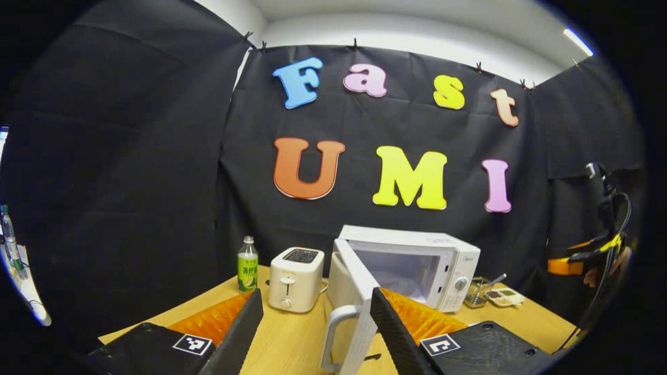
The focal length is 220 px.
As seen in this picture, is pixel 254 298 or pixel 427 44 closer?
pixel 254 298

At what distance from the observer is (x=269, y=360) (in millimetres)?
270

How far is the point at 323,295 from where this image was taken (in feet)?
1.976

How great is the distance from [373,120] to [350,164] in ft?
0.908

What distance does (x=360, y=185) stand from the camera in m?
0.934

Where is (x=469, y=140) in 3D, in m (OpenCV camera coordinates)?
(0.692, -0.279, 0.937)

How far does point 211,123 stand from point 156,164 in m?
0.343

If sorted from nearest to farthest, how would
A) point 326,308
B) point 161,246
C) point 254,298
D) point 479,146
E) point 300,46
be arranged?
point 254,298
point 326,308
point 161,246
point 479,146
point 300,46

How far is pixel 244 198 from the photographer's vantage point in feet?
2.945

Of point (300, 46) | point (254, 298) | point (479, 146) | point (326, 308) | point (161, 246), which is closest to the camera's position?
point (254, 298)

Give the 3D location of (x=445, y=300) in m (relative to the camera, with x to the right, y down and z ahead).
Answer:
(0.321, 0.355, 0.479)

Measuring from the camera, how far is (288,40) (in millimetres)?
1051

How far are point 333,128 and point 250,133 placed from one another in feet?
1.288

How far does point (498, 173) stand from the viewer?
2.945 feet

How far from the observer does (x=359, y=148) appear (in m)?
0.960

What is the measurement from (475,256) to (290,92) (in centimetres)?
110.1

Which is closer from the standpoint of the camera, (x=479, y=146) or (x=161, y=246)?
(x=161, y=246)

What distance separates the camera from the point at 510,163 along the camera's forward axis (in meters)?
0.895

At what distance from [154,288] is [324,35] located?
1727 millimetres

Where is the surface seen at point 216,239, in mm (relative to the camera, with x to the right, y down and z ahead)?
(-543, 272, 888)

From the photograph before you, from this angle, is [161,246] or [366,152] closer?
[161,246]

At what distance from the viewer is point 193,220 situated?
2.517 ft

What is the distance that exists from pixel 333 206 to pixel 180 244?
26.46 inches
